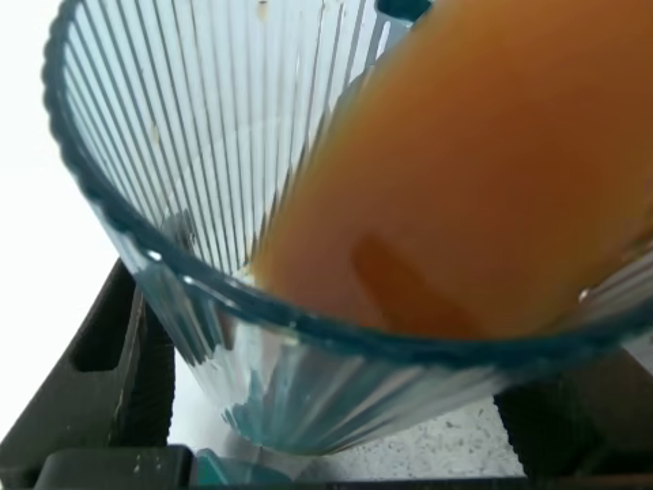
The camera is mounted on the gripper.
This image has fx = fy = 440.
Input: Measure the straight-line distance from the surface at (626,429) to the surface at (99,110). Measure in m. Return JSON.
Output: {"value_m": 0.096}
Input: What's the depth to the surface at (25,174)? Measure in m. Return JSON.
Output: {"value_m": 0.310}
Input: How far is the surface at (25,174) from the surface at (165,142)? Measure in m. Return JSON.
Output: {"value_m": 0.287}
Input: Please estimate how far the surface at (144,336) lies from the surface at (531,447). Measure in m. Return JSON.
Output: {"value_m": 0.075}
